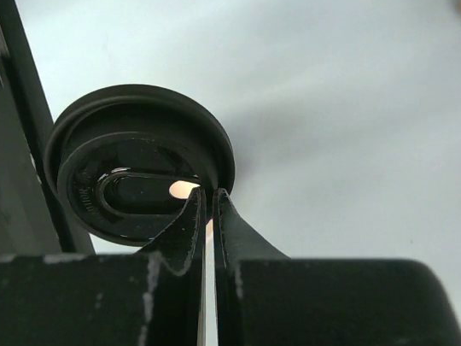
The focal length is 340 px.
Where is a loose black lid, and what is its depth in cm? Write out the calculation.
Position in the image: (141, 161)
Endpoints: (61, 202), (210, 112)
Size in the image = sqrt((210 - 61)^2 + (202 - 112)^2) = 174 px
Physical size ≈ 8.4 cm
Distance from the camera = focal length * physical size / size in the image = 340 * 8.4 / 174 = 16.4 cm
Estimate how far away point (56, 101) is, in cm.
43.2
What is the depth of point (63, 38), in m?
0.427
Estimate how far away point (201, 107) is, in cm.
15.3
